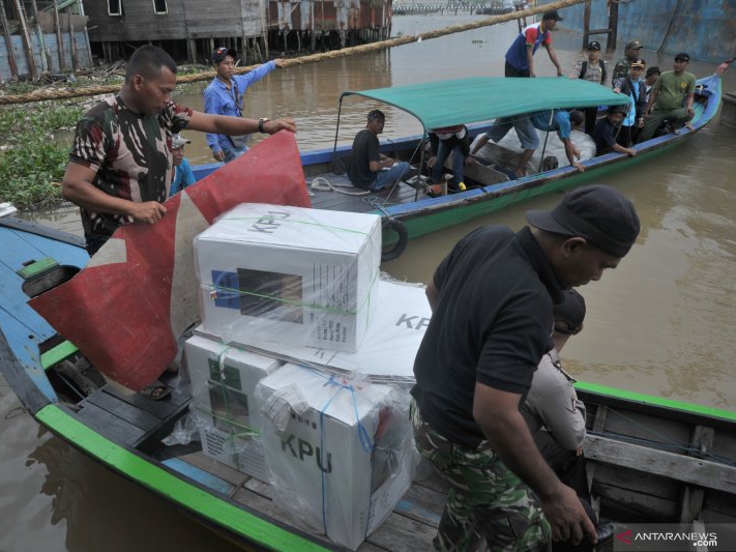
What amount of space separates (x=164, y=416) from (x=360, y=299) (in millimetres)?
1480

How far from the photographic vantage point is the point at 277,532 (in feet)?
7.21

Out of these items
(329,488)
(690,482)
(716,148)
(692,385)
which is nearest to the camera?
(329,488)

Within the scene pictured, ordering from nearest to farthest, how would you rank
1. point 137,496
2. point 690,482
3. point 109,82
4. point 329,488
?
1. point 329,488
2. point 690,482
3. point 137,496
4. point 109,82

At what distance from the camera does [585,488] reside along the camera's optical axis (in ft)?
7.89

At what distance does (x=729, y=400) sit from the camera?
4360 mm

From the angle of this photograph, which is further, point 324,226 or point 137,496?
point 137,496

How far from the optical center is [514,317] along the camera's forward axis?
145cm

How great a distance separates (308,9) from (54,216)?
20.9m

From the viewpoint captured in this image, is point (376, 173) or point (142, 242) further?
point (376, 173)

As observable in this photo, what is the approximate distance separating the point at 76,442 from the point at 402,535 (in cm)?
170

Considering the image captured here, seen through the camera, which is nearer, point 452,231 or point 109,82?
point 452,231

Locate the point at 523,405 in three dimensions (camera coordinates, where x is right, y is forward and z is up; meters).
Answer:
(0.58, 1.93, -0.48)

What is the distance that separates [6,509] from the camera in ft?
10.7

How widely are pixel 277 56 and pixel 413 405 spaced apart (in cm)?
2522

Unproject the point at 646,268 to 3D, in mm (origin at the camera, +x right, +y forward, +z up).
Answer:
(3347, 6262, 88)

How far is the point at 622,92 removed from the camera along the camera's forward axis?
846cm

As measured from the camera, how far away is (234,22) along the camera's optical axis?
20.8 meters

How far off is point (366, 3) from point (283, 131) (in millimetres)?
27908

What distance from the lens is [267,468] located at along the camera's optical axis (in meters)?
2.35

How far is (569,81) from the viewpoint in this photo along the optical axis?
7535 millimetres

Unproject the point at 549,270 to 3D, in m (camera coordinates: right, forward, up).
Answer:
(0.54, 1.54, 0.02)

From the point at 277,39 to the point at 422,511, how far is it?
87.5 feet
